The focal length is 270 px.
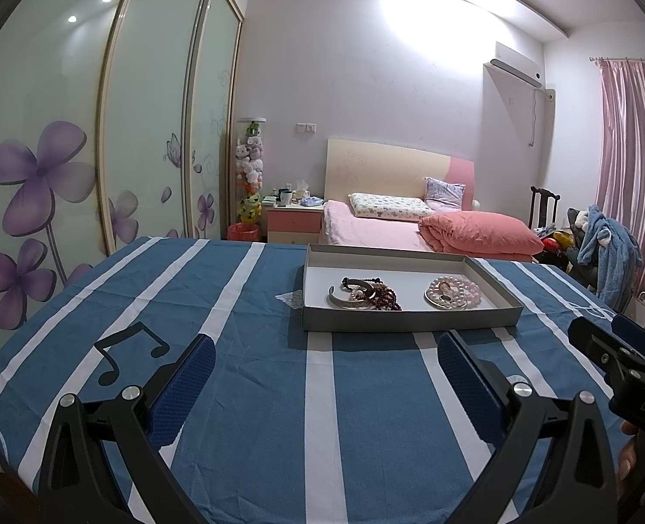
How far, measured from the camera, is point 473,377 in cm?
7.3

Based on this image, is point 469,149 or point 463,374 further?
point 469,149

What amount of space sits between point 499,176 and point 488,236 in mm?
1680

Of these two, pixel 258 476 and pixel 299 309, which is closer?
pixel 258 476

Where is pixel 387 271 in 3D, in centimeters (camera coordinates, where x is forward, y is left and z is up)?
(47.4, -11.7, -1.8)

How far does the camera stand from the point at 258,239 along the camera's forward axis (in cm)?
211.1

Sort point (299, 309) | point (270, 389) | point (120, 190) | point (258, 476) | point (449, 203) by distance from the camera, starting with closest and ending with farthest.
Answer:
1. point (258, 476)
2. point (270, 389)
3. point (299, 309)
4. point (120, 190)
5. point (449, 203)

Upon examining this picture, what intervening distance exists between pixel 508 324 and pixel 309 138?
87.24 inches

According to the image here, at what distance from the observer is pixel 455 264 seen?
49.2 centimetres

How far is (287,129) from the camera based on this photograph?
2.117 m

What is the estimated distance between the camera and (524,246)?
1215 millimetres

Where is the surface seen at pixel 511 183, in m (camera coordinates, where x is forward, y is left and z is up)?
(2.345, -2.111, 0.869)

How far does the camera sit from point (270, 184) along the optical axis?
2.298 meters

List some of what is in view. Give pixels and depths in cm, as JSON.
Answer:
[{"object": "striped tablecloth", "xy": [250, 410], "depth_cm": 19.9}, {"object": "grey tray", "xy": [408, 320], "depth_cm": 30.3}]

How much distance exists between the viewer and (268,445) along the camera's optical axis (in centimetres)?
16.9

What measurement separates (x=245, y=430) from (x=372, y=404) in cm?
11.3

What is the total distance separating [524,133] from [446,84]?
114.0cm

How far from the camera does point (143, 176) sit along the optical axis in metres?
0.987
